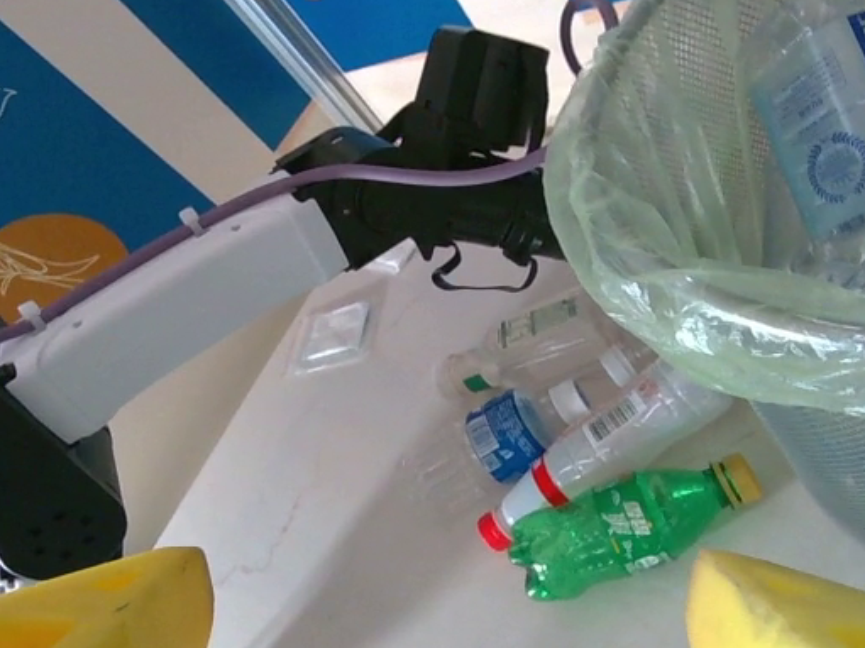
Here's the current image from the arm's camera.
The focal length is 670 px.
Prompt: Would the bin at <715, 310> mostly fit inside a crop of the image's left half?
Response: no

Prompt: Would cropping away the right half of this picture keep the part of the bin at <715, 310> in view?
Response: no

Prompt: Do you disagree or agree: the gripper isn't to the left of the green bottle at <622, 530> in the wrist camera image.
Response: disagree

